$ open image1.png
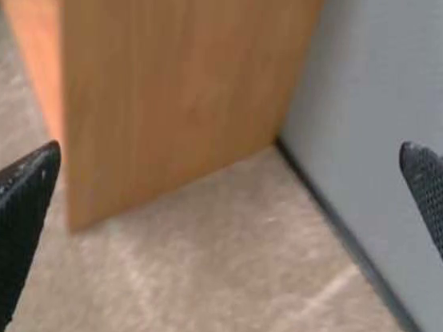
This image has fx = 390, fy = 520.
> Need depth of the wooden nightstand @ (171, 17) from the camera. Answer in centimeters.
35.8
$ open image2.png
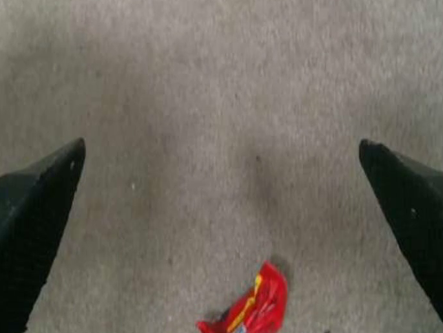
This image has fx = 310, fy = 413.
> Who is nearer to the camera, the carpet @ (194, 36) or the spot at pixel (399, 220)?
spot at pixel (399, 220)
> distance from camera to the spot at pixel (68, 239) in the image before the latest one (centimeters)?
44.1
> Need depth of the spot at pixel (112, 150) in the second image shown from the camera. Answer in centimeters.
25.9
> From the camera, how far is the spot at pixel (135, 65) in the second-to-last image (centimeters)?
36.6
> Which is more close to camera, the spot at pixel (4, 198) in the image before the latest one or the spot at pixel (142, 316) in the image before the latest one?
spot at pixel (4, 198) in the image before the latest one
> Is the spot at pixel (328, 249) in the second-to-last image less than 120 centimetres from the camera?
Yes.
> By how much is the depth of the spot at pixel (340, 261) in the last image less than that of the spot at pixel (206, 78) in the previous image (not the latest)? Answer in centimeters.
22.1
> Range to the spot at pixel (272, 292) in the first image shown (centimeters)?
48.2
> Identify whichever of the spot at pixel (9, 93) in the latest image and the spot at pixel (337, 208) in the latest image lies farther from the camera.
spot at pixel (9, 93) in the latest image
